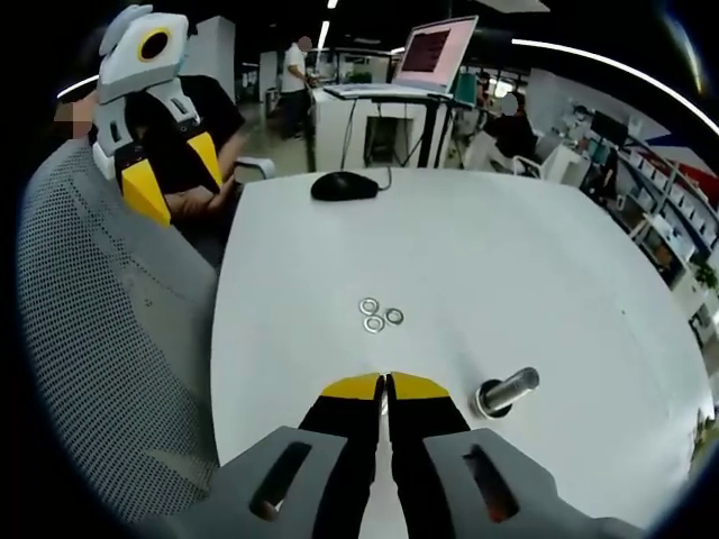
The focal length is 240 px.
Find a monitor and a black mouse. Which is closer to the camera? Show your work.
Monitor: at (425, 67), depth: about 46.7 cm
Black mouse: at (338, 185), depth: about 36.1 cm
Depths: 36.1 < 46.7
Closer: black mouse
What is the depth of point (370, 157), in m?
2.14
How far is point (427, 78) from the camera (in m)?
0.46
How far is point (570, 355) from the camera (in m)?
0.20
